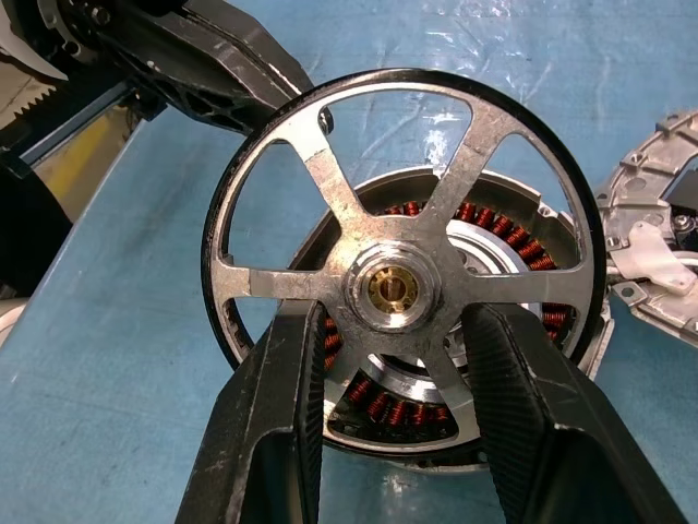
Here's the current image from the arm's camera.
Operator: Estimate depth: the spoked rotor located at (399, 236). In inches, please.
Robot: 3.2
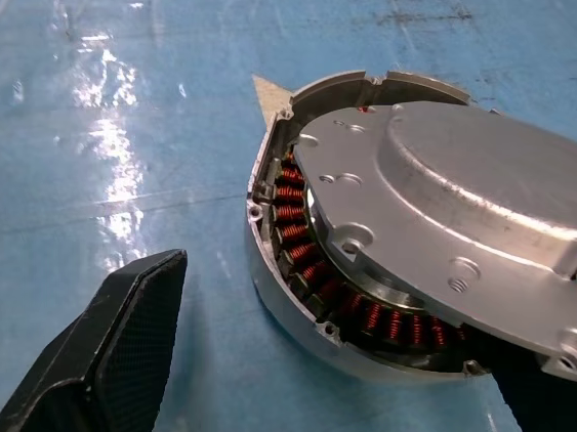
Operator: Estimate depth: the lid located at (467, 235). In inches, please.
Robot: 2.9
